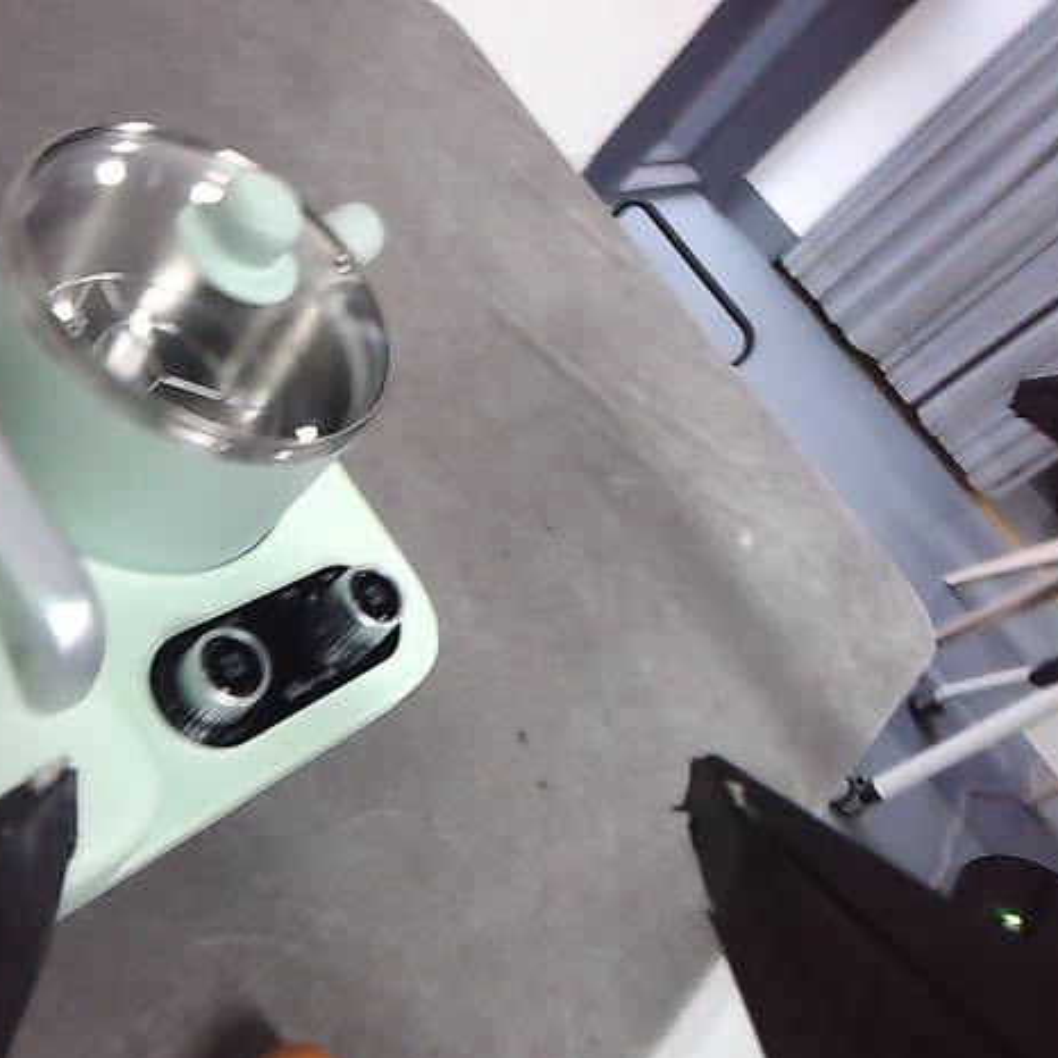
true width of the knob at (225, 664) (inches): 1.5
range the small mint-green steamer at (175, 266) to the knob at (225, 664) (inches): 5.9
